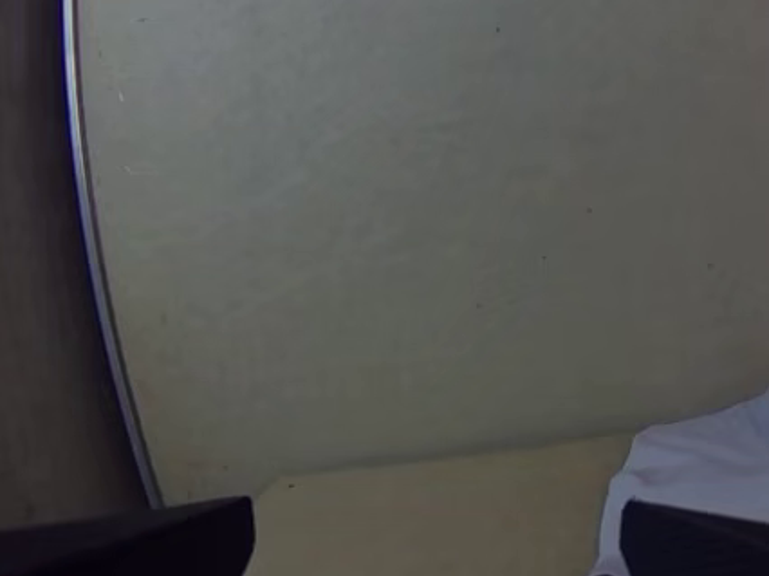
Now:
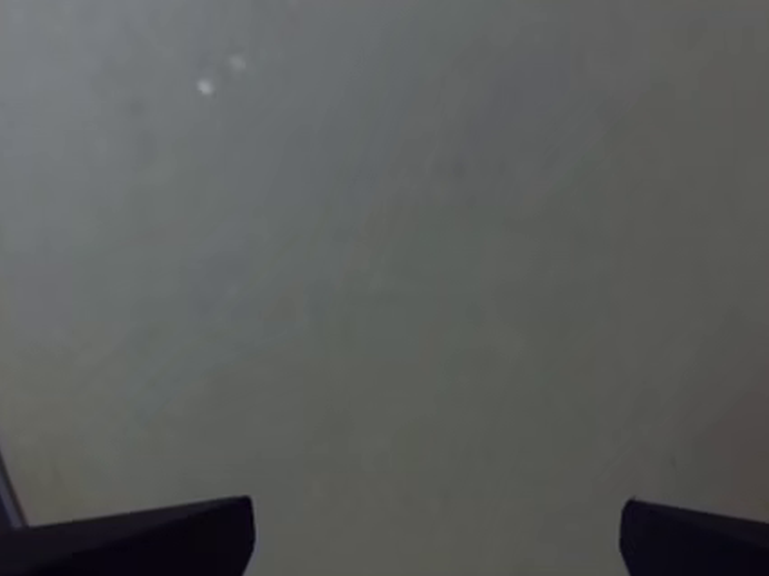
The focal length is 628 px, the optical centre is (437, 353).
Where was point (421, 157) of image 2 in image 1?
[472, 25]
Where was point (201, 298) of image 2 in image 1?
[303, 144]
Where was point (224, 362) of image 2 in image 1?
[321, 194]
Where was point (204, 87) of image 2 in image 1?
out of view
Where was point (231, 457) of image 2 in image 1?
[324, 280]
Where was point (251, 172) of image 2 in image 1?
[344, 46]
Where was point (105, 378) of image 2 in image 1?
[217, 221]
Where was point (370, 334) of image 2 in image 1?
[442, 159]
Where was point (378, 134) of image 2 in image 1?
[439, 12]
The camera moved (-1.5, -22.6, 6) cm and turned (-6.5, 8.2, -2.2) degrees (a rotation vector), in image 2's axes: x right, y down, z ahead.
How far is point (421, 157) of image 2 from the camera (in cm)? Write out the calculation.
In image 1: (472, 25)
Lens distortion: too large to triangulate
Depth ~ 43.0 cm
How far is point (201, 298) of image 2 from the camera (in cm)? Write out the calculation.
In image 1: (303, 144)
Lens distortion: too large to triangulate
Depth ~ 45.5 cm
